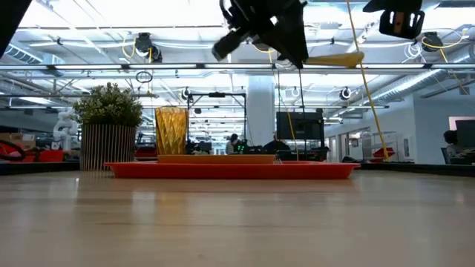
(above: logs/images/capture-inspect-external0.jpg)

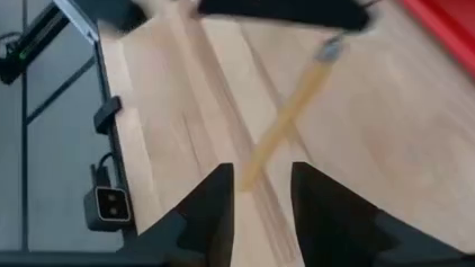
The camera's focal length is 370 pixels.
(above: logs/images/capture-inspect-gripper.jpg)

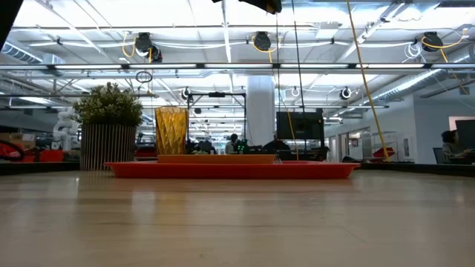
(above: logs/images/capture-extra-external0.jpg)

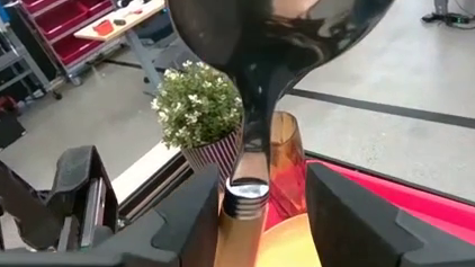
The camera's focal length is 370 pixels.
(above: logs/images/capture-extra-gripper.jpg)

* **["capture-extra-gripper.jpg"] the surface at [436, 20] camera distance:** 8.1 feet
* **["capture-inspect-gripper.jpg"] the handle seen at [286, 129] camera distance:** 1.2 feet
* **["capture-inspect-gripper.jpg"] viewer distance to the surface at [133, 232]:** 1.5 feet
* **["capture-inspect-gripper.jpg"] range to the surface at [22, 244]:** 7.4 feet
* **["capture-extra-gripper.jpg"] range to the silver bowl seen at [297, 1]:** 0.3 feet
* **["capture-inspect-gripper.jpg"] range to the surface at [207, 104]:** 1.4 feet
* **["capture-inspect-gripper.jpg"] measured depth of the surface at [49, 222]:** 7.0 feet
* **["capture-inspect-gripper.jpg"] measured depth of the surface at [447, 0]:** 1.0 feet
